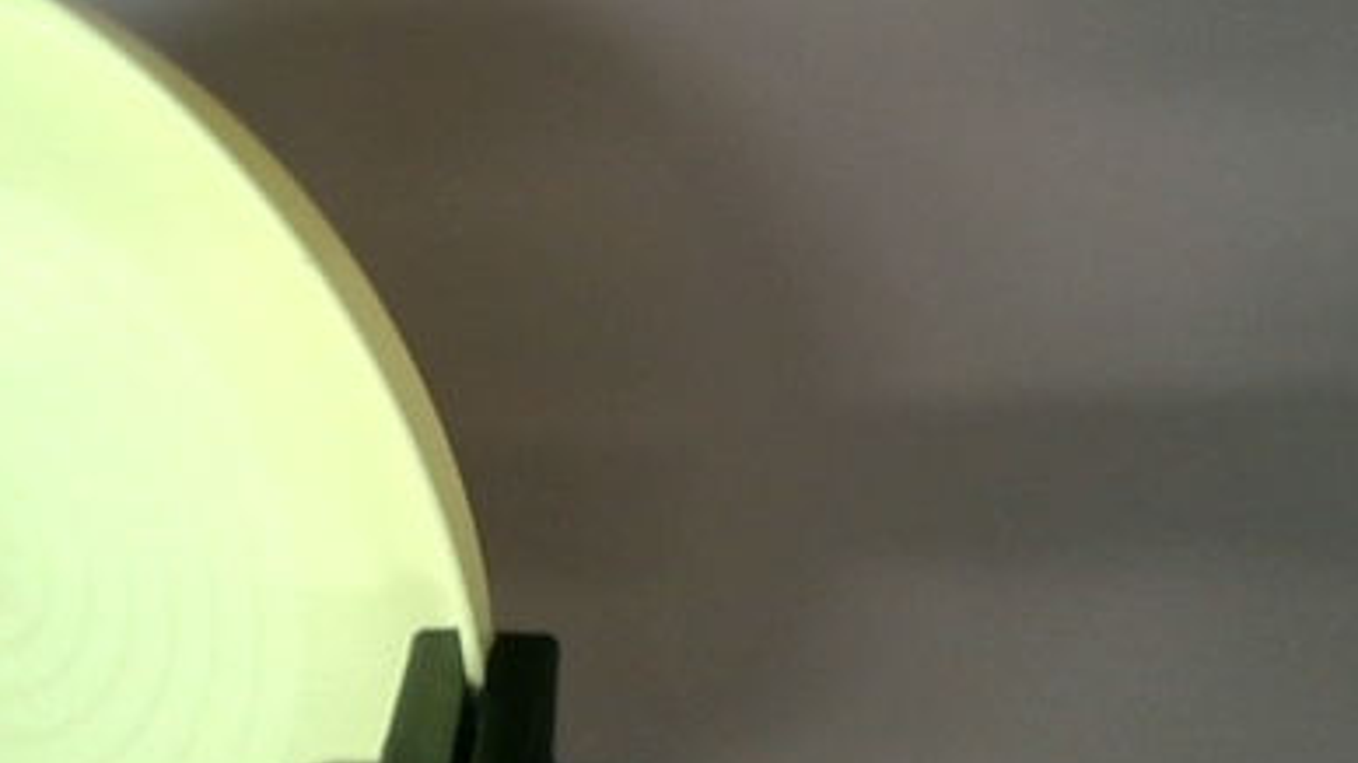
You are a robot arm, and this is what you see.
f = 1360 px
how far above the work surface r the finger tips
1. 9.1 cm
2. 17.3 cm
1
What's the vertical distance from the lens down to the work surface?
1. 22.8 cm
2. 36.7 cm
1
